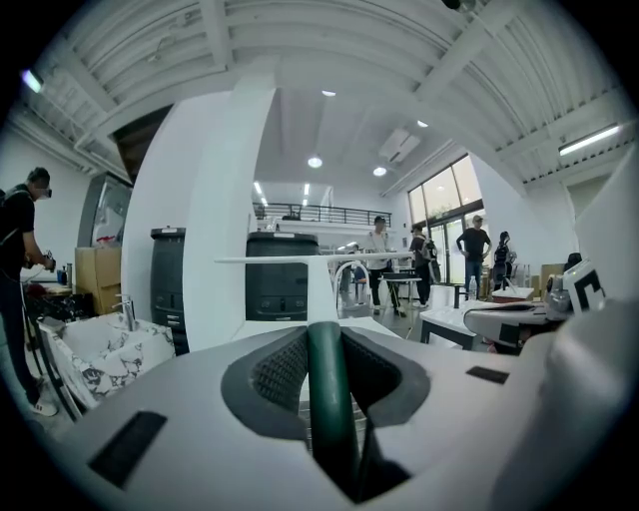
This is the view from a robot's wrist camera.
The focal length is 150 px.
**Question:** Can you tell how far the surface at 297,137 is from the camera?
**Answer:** 4.6 metres

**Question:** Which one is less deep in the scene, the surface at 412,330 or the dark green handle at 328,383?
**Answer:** The dark green handle at 328,383

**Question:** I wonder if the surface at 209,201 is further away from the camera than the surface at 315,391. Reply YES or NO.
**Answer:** YES

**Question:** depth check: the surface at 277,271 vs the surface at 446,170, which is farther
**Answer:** The surface at 446,170

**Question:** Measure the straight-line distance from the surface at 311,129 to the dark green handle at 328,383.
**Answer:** 6.1 metres

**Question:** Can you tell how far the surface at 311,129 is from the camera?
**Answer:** 4.3 metres

